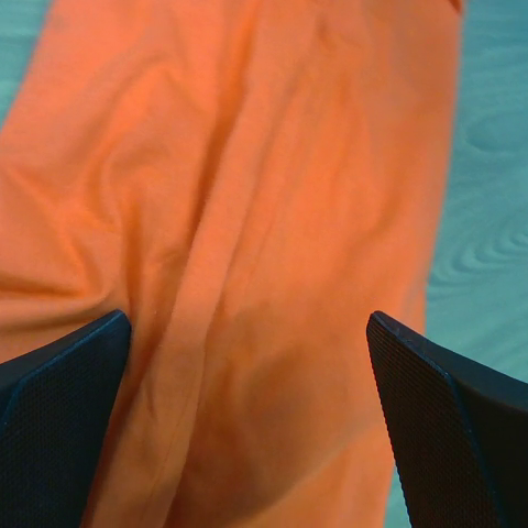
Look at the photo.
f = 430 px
How far is the orange cloth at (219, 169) beyond where the jaws currently end, along the gripper axis, in centimetres? Round it. Just the number.
Answer: 6
Left/right offset of the orange cloth with respect to the end effector, in centimetres? Round it. Just the number. Count right as positive.
Answer: -1
